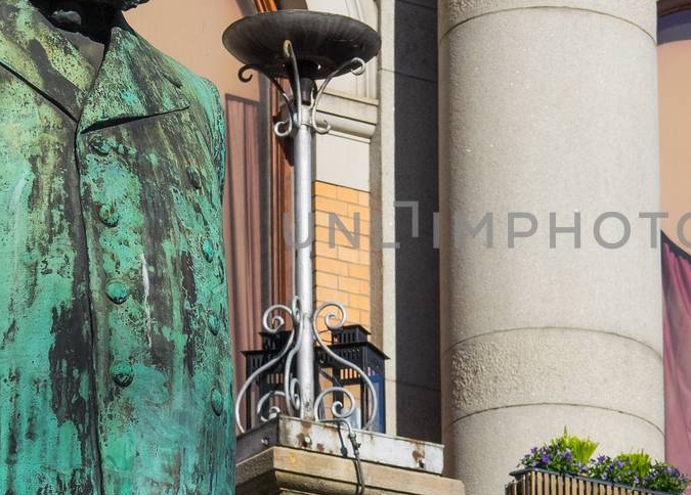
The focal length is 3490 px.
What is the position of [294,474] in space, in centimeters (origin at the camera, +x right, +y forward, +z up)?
(-20, 1378, -89)

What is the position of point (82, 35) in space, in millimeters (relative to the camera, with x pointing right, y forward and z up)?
(-397, 5297, 321)

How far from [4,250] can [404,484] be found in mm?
9255

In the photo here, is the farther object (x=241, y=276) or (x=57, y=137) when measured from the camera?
(x=241, y=276)

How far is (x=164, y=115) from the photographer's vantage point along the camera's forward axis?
5260 mm

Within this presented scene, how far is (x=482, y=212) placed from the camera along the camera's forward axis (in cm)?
2064

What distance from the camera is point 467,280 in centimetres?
2060

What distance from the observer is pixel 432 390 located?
21.8m

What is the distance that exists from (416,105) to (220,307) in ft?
56.7

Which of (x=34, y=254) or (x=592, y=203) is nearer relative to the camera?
(x=34, y=254)

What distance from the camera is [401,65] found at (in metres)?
22.4

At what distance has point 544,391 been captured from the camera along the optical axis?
19912 mm

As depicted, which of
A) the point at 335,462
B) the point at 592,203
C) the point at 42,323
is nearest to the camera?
the point at 42,323

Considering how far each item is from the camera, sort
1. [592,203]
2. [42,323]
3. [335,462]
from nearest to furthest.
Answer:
[42,323]
[335,462]
[592,203]

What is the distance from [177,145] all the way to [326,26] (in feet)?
35.9

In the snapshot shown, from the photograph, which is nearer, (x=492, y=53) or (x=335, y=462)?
(x=335, y=462)

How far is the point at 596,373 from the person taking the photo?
1990 centimetres

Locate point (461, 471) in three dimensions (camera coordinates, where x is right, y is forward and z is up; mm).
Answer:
(667, 20141, -1297)

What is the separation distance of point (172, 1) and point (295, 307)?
22.6 feet

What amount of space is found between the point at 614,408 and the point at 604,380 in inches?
6.9

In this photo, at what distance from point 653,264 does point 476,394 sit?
1.34 meters

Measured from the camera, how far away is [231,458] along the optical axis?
513 cm

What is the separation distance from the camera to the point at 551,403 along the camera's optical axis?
19.8m
